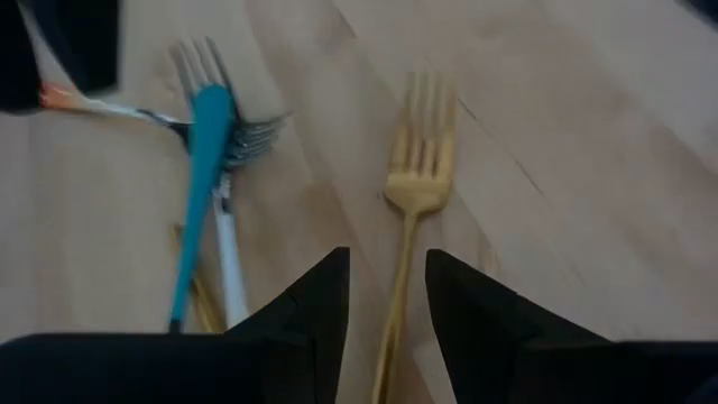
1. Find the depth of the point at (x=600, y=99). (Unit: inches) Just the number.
6.3
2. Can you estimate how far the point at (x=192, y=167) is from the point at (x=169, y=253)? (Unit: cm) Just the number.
4.0
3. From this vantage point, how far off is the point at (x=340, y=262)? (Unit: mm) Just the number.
94
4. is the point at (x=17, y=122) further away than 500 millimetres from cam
no
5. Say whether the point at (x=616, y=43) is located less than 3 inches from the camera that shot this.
no
